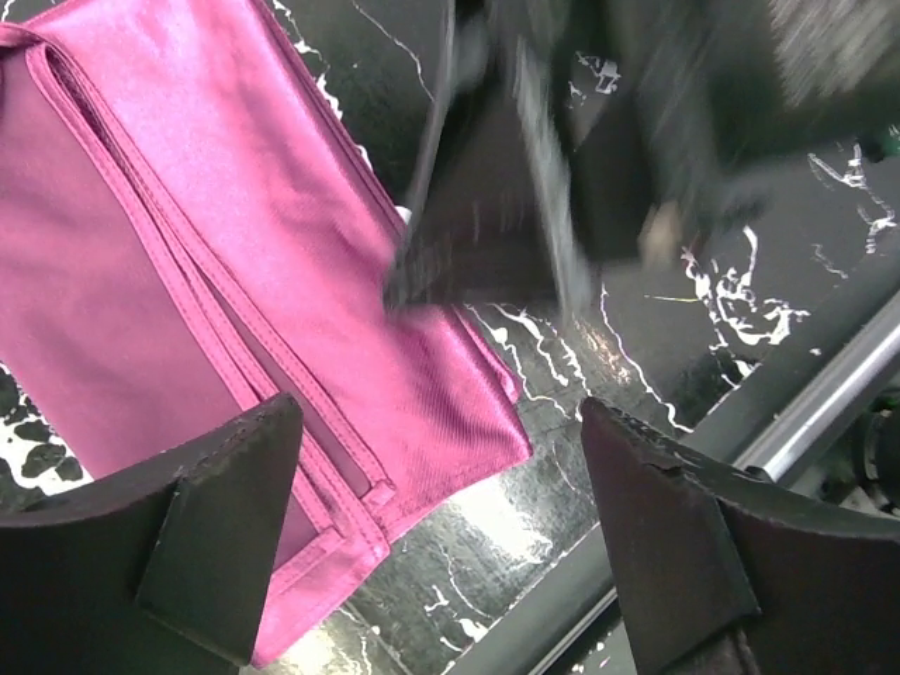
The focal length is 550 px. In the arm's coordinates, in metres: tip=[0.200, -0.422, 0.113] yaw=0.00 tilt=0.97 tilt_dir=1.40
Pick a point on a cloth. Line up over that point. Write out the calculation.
Cloth: at (201, 228)
Going straight down, the gripper lands at: (394, 402)
Error right in the image ≈ -0.083 m
Error up in the image ≈ 0.072 m
Image right, in the arm's axes = (cos(yaw), sin(yaw)) = (cos(0.00), sin(0.00)) = (1.000, 0.000)
Image up, in the arm's axes = (-sin(yaw), cos(yaw)) = (0.000, 1.000)
Move = error right × image right + error up × image up = -0.083 × (1.000, 0.000) + 0.072 × (0.000, 1.000) = (-0.083, 0.072) m
Goal = tip + move = (0.200, -0.422) + (-0.083, 0.072) = (0.117, -0.350) m
Distance to move = √((-0.083)² + 0.072²) = 0.110 m
Lined up before moving (within 0.02 m)? 0.110 ≥ 0.02, so no
